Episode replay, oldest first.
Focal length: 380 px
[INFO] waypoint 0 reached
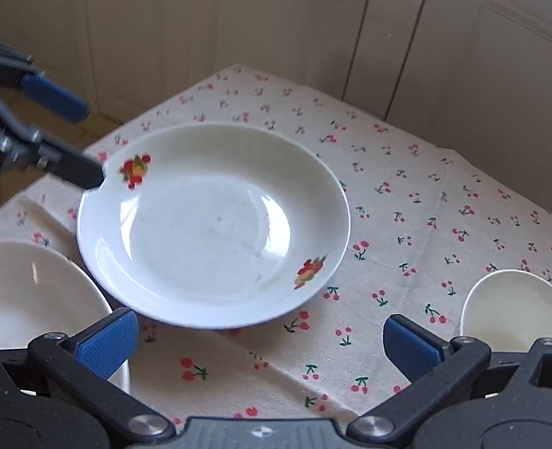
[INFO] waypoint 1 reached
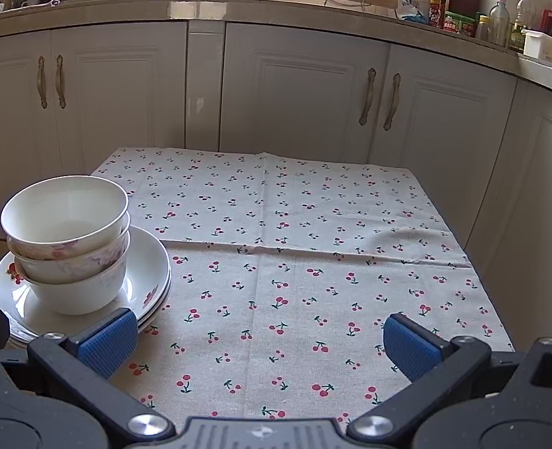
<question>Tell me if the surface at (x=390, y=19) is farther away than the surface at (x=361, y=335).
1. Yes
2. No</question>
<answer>1.</answer>
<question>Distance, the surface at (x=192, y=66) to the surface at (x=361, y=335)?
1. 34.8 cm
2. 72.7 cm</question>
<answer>2.</answer>
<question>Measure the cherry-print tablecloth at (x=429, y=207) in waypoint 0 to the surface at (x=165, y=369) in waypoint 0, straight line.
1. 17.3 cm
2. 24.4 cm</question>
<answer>2.</answer>
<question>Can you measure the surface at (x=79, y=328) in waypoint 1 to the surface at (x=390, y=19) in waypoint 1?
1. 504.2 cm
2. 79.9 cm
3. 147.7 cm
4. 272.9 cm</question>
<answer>2.</answer>
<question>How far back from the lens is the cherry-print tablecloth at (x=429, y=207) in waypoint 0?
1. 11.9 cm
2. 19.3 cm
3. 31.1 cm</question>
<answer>3.</answer>
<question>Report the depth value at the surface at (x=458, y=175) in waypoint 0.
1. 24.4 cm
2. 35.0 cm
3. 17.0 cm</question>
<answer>2.</answer>
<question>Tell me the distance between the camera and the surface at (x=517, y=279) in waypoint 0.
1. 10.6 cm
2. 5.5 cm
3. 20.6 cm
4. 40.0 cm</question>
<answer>3.</answer>
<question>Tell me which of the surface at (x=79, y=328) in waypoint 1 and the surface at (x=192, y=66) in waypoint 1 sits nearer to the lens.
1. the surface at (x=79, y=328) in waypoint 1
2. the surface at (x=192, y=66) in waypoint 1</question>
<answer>1.</answer>
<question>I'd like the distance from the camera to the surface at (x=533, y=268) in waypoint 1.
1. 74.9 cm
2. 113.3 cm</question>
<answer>1.</answer>
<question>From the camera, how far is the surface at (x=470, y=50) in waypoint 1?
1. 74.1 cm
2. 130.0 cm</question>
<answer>1.</answer>
